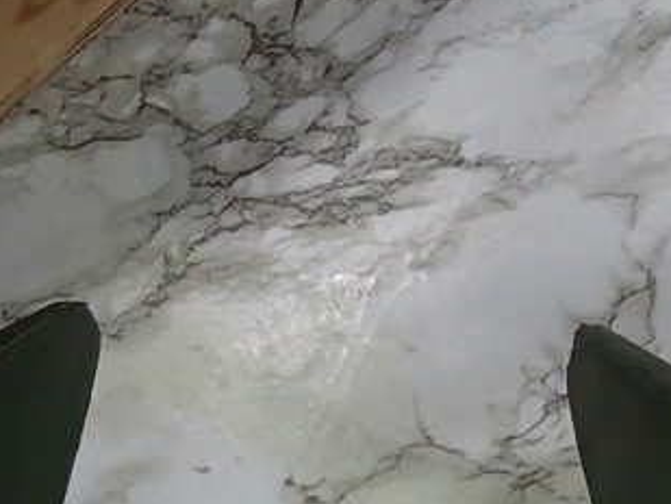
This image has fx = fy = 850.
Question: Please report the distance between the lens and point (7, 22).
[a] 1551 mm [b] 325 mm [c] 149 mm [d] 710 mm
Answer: [b]

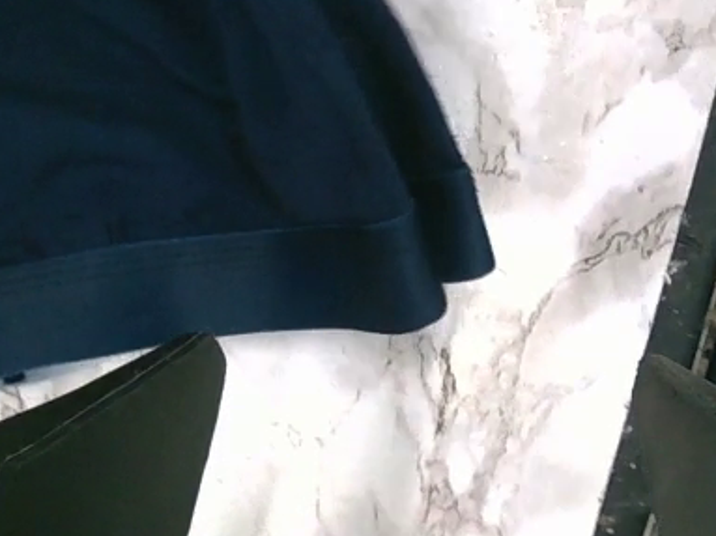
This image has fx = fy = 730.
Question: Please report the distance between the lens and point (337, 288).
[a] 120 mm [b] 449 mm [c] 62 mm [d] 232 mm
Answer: [d]

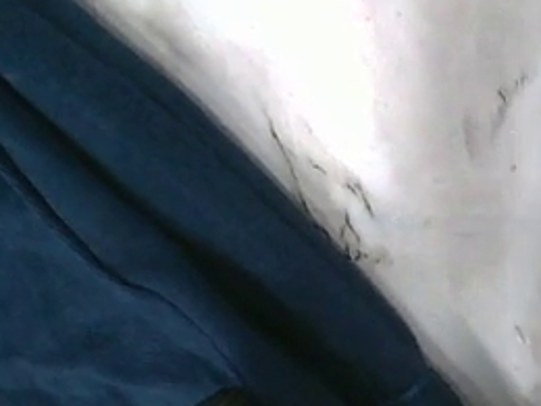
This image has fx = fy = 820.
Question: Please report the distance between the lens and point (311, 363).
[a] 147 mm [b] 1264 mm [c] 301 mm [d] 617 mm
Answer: [a]

